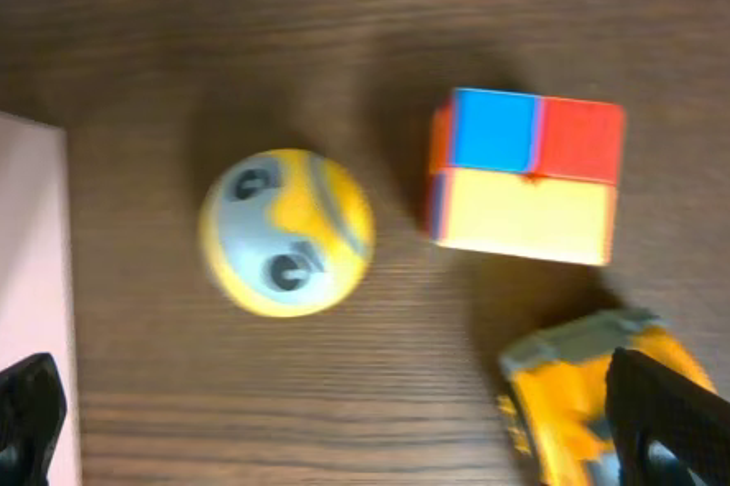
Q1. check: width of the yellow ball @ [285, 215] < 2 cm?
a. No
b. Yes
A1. a. No

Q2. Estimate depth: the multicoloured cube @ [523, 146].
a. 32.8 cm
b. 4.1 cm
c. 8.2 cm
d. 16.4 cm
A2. d. 16.4 cm

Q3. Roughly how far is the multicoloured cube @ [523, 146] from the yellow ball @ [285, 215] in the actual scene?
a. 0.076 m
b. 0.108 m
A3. a. 0.076 m

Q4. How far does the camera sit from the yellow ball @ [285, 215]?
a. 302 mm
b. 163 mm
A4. b. 163 mm

